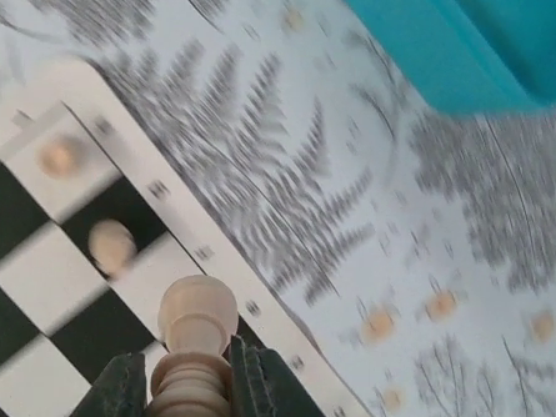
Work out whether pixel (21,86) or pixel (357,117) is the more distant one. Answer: Pixel (357,117)
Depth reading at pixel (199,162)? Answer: About 245 millimeters
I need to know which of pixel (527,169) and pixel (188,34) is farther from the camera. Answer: Pixel (527,169)
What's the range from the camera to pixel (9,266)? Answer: About 222 millimeters
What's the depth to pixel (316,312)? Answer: About 273 millimeters
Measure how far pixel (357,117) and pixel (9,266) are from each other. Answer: About 177 millimeters
